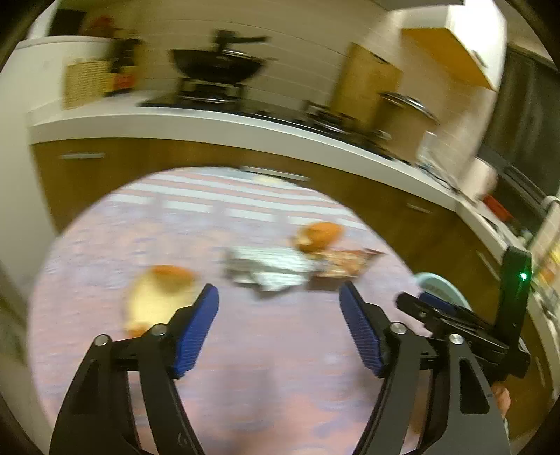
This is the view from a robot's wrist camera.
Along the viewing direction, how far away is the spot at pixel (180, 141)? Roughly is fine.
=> ~15 inches
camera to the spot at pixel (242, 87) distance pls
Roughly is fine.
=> ~22 inches
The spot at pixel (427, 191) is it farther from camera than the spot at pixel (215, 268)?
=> Yes
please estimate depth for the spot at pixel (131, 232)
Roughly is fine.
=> ~9 inches
